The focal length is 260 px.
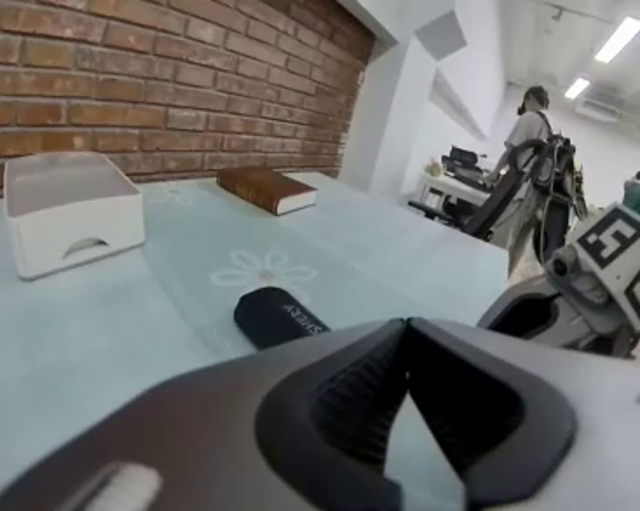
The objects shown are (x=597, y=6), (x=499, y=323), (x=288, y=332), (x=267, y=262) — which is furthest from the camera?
(x=597, y=6)

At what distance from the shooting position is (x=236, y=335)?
12.58 inches

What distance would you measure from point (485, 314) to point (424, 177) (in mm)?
1709

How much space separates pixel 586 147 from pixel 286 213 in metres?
5.875

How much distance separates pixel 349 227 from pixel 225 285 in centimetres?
34.7

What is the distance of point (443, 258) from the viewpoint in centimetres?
58.1

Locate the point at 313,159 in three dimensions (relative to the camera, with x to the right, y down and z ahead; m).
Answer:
(-0.042, -0.408, 1.107)

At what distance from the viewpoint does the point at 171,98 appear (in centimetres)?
59.5

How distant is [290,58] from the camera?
756 mm

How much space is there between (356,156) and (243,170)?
26.10 inches

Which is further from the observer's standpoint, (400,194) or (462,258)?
(400,194)

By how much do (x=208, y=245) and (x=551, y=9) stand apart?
3947 mm

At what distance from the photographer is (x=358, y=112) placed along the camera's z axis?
44.38 inches

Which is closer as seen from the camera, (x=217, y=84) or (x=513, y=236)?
(x=217, y=84)

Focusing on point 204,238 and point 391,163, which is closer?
point 204,238

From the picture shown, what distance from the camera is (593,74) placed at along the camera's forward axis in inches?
84.30

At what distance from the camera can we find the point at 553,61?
2.470 metres

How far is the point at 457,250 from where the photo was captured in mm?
639

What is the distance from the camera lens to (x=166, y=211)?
0.526 metres

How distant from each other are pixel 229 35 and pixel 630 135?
644.5cm

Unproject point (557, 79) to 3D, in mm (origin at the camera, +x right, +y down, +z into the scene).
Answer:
(4368, -3217, 2898)

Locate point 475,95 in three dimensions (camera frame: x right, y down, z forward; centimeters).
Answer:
(164.5, -174.0, 218.3)

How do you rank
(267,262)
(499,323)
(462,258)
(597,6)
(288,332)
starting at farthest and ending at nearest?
(597,6), (462,258), (267,262), (288,332), (499,323)
